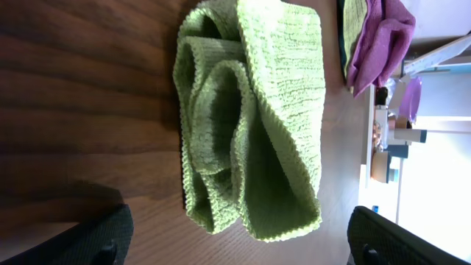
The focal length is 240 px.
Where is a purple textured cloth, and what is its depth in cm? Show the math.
Position in the image: (385, 39)
Edge pixels: (357, 43), (404, 55)
Apparent span = sqrt((404 - 357)**2 + (55 - 43)**2) = 49 px
Real span ~ 7.7 cm
Distance from the camera = focal length * real span / apparent span = 240 * 7.7 / 49 = 37.7 cm
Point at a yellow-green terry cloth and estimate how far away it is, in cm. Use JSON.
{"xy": [249, 69], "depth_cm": 9.9}
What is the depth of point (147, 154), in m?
0.106
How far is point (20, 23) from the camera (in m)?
0.068
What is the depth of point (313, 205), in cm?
10.1
